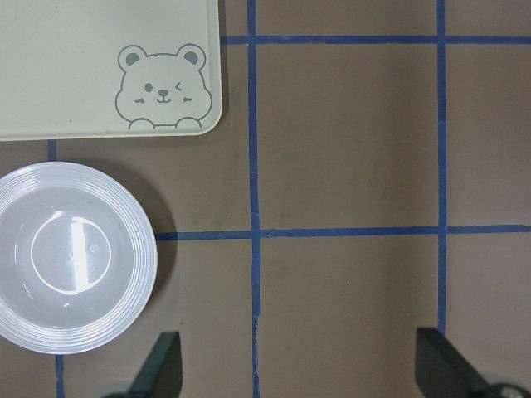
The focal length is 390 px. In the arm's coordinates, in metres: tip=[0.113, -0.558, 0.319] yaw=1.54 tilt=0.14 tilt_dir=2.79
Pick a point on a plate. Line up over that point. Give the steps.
Plate: at (78, 248)
Going straight down, the gripper lands at: (266, 251)
Error right in the image ≈ -0.228 m
Error up in the image ≈ 0.011 m
Image right, in the arm's axes = (cos(yaw), sin(yaw)) = (cos(1.54), sin(1.54)) = (0.031, 1.000)
Image up, in the arm's axes = (-sin(yaw), cos(yaw)) = (-1.000, 0.031)
Move = error right · image right + error up · image up = -0.228 · (0.031, 1.000) + 0.011 · (-1.000, 0.031) = (-0.018, -0.228) m
Goal = tip + move = (0.113, -0.558) + (-0.018, -0.228) = (0.095, -0.786) m
Distance to move = √((-0.018)² + (-0.228)²) = 0.229 m
Lined up before moving (within 0.02 m)? 0.229 ≥ 0.02, so no
